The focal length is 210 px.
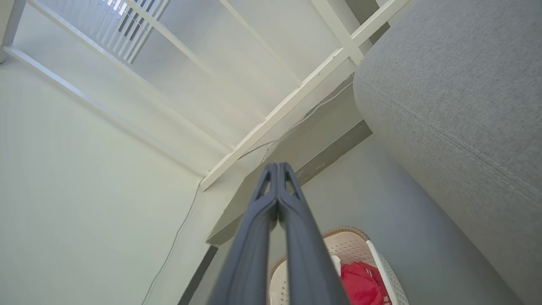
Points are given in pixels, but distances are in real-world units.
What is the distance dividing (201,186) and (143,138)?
12.24 inches

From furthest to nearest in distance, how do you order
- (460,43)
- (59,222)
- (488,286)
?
1. (59,222)
2. (488,286)
3. (460,43)

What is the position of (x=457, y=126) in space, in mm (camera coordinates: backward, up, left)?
(-190, 24, -177)

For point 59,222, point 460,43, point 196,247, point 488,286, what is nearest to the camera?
point 460,43

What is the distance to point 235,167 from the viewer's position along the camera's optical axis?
1.052m

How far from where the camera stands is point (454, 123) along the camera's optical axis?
194mm

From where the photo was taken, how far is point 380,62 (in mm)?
332

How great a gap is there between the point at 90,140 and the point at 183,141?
1.071 ft

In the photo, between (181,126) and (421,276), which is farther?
(181,126)

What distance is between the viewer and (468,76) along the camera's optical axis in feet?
0.631

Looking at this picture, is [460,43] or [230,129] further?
[230,129]

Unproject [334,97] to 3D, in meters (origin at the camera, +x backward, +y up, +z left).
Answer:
(-0.862, 0.230, -0.267)

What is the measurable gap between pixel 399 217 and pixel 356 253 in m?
0.143

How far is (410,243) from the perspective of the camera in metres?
0.427

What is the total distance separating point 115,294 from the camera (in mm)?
771

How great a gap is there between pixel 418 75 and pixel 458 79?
5.5 cm

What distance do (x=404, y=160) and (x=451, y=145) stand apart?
13.9 cm

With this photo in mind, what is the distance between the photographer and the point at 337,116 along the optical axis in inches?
30.65

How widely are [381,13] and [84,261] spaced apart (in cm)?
130.1

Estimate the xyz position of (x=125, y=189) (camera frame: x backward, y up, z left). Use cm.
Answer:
(-80.5, -14.5, 56.9)

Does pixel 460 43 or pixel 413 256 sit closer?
pixel 460 43

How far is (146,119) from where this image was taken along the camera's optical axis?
85.0 centimetres

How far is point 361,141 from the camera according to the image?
0.702 m
